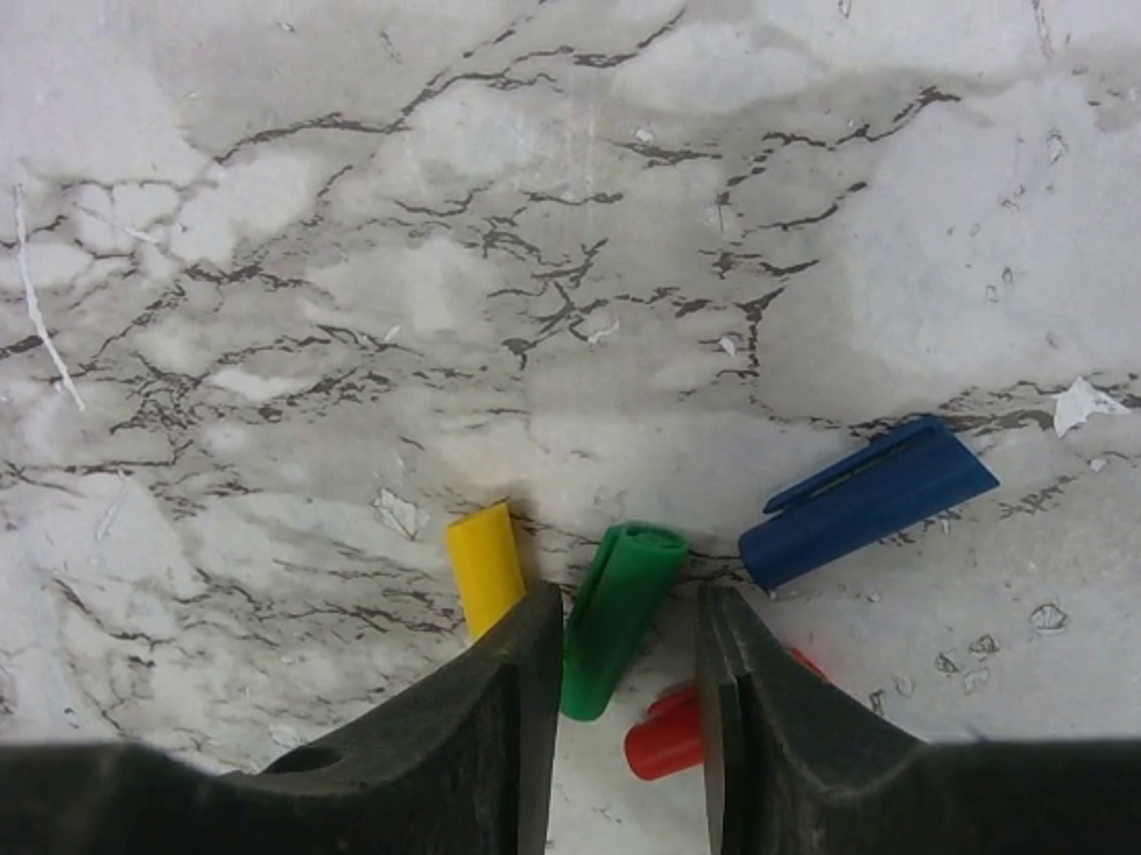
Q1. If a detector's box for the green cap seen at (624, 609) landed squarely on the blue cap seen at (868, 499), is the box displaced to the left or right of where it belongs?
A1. right

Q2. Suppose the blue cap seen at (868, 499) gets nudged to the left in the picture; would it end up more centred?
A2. yes

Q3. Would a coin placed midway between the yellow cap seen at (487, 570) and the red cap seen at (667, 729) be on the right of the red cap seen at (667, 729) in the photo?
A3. no

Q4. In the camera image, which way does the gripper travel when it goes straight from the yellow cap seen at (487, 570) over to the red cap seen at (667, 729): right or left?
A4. right

